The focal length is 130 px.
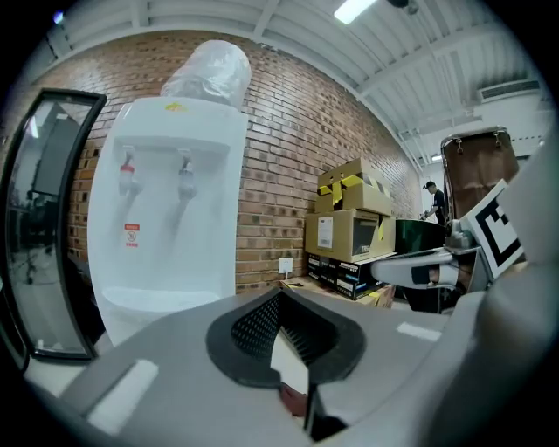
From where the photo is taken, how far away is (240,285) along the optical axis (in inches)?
24.96

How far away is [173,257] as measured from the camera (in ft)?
0.662

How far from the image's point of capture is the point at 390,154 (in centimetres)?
158.5

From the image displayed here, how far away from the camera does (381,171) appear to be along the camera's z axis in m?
1.340

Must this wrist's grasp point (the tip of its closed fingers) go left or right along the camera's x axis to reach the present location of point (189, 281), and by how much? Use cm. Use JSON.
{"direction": "left", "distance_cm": 17.7}

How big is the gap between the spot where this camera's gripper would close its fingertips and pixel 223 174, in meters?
0.216

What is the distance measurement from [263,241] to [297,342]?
62.0 cm

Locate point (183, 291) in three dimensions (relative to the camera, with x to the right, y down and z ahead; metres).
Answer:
(-0.181, 0.129, 0.205)

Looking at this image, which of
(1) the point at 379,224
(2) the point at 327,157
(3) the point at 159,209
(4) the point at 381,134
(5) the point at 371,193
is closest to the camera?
(3) the point at 159,209

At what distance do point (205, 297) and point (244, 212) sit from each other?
0.484 metres

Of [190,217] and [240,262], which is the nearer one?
[190,217]

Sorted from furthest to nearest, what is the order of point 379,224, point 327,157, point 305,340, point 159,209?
point 327,157, point 379,224, point 159,209, point 305,340

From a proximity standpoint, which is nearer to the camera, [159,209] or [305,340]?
[305,340]

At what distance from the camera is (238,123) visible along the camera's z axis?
8.90 inches

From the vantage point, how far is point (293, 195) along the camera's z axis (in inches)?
30.42

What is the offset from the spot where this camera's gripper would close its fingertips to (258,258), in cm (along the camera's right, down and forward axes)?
(-11.1, 13.0, 57.0)

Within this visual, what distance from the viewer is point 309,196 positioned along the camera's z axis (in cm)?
82.4

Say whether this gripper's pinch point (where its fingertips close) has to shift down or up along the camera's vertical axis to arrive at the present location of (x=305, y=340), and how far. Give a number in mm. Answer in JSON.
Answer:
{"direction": "down", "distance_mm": 24}

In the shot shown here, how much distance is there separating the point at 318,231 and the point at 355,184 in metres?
0.297

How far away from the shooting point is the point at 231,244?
22.5 cm

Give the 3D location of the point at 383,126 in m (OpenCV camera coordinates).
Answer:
(1.787, -1.682, 1.589)

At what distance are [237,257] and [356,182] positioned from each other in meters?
0.651

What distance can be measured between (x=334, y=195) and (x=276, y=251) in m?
0.423

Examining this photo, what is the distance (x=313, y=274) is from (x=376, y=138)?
1.952 meters

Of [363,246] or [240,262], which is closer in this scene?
[363,246]

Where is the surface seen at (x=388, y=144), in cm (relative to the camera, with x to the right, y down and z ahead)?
(178.3, -129.9, 158.1)

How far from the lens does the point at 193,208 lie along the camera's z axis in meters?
0.221
